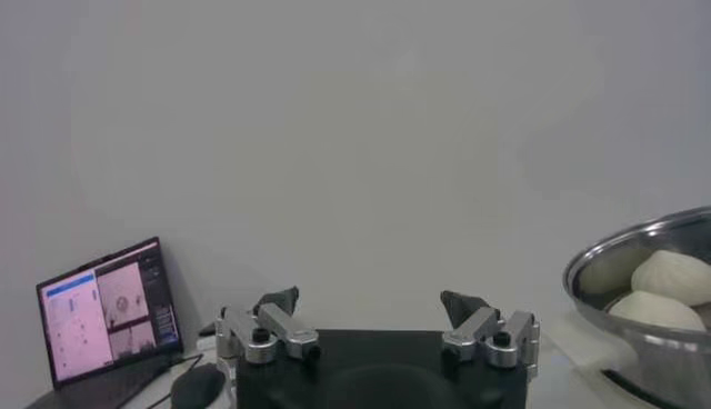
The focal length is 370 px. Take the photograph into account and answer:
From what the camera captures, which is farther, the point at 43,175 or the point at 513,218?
the point at 43,175

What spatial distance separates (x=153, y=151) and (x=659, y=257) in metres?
0.884

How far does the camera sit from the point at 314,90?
693 millimetres

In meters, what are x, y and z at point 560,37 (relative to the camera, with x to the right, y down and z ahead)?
(0.332, -0.275, 0.591)

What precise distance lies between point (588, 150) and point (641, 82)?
0.405 feet

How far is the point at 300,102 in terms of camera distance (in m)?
0.702

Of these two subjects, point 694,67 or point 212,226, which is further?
point 212,226

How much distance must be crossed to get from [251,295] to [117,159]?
0.425 m

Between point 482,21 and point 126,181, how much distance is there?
79.1cm

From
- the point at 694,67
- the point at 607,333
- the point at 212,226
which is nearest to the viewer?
the point at 607,333

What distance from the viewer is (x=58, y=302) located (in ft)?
2.729

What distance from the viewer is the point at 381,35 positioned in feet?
2.154

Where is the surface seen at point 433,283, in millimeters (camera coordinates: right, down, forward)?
(143, 145, 682)

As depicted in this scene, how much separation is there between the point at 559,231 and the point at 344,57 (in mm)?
492

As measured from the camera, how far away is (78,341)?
2.662 feet

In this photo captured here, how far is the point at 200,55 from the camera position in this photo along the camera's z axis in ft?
2.414

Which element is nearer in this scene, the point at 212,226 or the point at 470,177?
the point at 470,177

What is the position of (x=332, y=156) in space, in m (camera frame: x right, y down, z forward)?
(-0.047, -0.095, 0.700)

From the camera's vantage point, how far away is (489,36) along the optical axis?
0.617m

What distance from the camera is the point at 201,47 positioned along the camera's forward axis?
73.3cm

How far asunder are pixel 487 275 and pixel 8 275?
111.8 centimetres

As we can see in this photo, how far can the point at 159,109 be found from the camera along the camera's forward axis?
2.519 ft

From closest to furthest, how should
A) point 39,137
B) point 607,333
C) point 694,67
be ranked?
1. point 607,333
2. point 694,67
3. point 39,137
